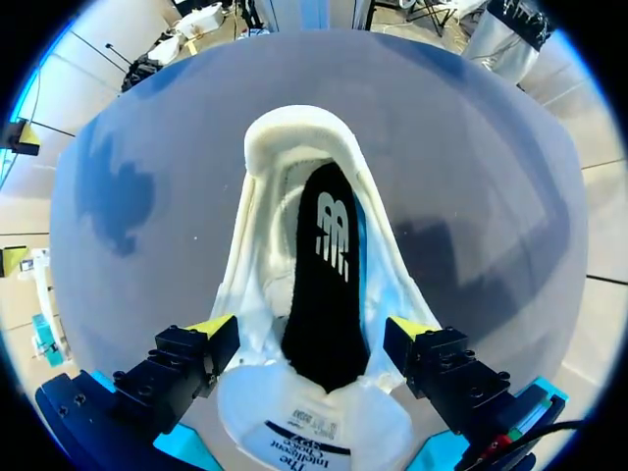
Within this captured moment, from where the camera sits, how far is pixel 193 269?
194mm

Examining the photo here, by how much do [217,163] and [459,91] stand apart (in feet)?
1.070

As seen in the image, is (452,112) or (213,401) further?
(213,401)

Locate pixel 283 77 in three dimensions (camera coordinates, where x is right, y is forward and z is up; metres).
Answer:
(-0.034, 0.186, 0.191)

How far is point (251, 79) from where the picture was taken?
0.615 feet

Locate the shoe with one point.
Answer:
(260, 217)

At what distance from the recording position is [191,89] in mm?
192

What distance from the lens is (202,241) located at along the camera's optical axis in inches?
7.60

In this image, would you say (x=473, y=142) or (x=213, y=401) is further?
(x=213, y=401)

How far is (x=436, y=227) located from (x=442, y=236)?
0.040 ft

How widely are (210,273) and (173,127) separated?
0.641ft

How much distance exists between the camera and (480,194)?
6.95 inches

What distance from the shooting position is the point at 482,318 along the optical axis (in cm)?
17.8

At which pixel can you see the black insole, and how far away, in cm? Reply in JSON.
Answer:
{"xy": [328, 294], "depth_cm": 14.0}

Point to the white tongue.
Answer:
(314, 416)

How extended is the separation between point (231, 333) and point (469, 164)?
0.272 metres

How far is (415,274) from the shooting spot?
7.21 inches

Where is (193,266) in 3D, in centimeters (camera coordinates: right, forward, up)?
(-12.6, 19.4, -2.8)

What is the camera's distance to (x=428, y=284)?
0.598 feet
